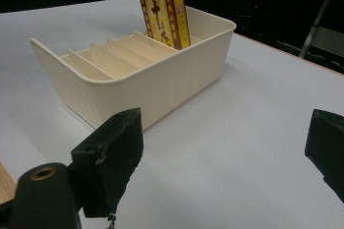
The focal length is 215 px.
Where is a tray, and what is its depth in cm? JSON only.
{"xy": [143, 86], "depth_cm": 20.8}
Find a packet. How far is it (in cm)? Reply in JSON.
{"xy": [164, 17], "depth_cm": 27.8}
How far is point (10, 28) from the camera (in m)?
0.42
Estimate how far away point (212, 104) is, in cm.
31.7
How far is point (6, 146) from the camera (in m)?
0.22
